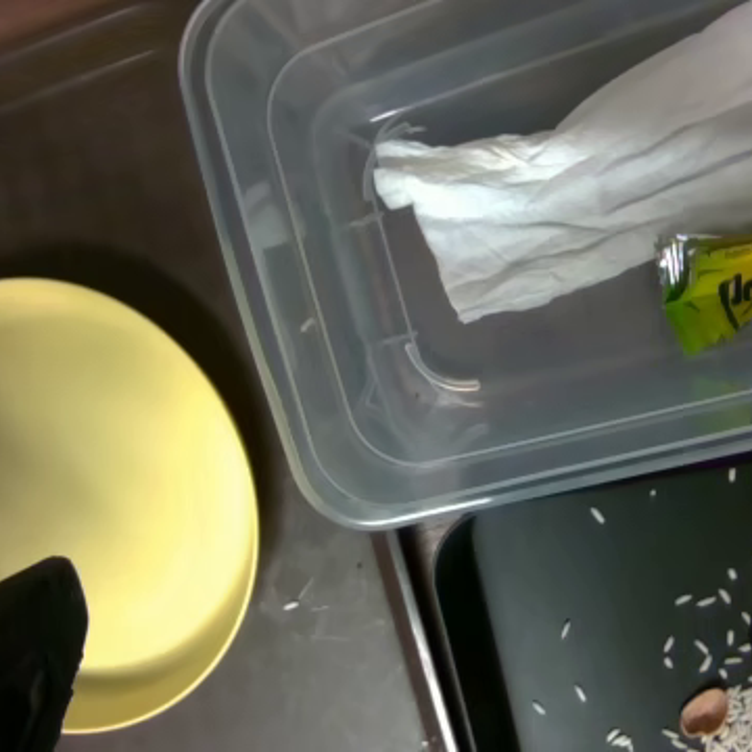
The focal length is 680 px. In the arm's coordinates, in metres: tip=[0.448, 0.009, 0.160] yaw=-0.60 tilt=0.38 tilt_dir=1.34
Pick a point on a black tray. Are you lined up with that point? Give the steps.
Black tray: at (537, 567)
Where the gripper would land: (451, 502)
Error right in the image ≈ 0.024 m
Error up in the image ≈ -0.051 m
Image right, in the arm's axes = (cos(yaw), sin(yaw)) = (cos(-0.60), sin(-0.60)) = (0.825, -0.565)
Image up, in the arm's axes = (-sin(yaw), cos(yaw)) = (0.565, 0.825)
Move = error right · image right + error up · image up = 0.024 · (0.825, -0.565) + (-0.051) · (0.565, 0.825) = (-0.009, -0.056) m
New position = tip + move = (0.448, 0.009) + (-0.009, -0.056) = (0.439, -0.047) m
Length of the move = √((-0.009)² + (-0.056)²) = 0.057 m
Lined up (within 0.02 m)? 0.057 ≥ 0.02, so no
